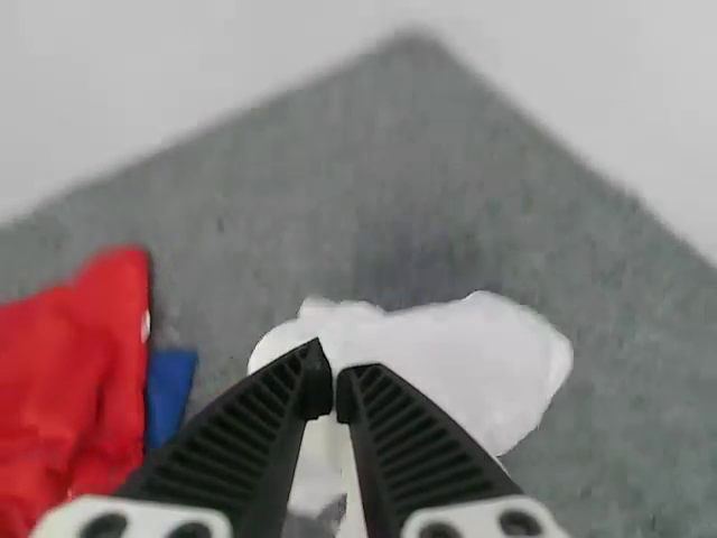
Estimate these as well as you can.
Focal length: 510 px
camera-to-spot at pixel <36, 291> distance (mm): 405
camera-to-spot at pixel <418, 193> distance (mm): 418
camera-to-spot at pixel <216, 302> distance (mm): 390
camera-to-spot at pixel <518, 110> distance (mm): 445
